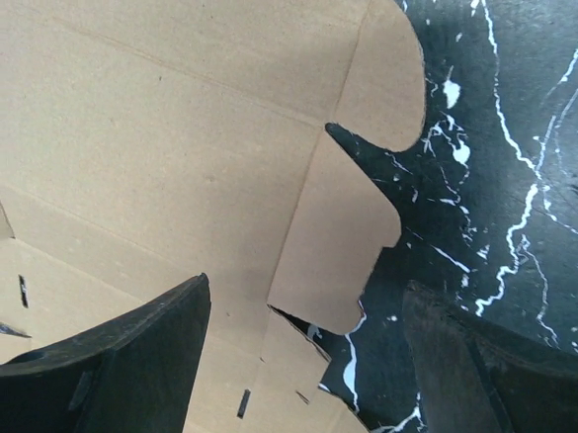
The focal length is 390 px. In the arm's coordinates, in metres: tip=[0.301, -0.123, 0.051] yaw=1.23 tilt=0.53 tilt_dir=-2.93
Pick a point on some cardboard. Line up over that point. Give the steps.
Cardboard: pixel (170, 155)
Spot straight below the gripper: (328, 250)
Gap right in the image ~ -0.078 m
Gap up in the image ~ 0.039 m
Image right, in the arm's axes = (cos(yaw), sin(yaw)) = (cos(1.23), sin(1.23)) = (0.334, 0.942)
Image up, in the arm's axes = (-sin(yaw), cos(yaw)) = (-0.942, 0.334)
Move = gap right * image right + gap up * image up = -0.078 * (0.334, 0.942) + 0.039 * (-0.942, 0.334) = (-0.063, -0.060) m
Goal = tip + move = (0.301, -0.123) + (-0.063, -0.060) = (0.238, -0.183) m
Distance to move = sqrt((-0.063)**2 + (-0.060)**2) = 0.087 m
Lined up to begin with (within 0.02 m)? 0.087 >= 0.02, so no
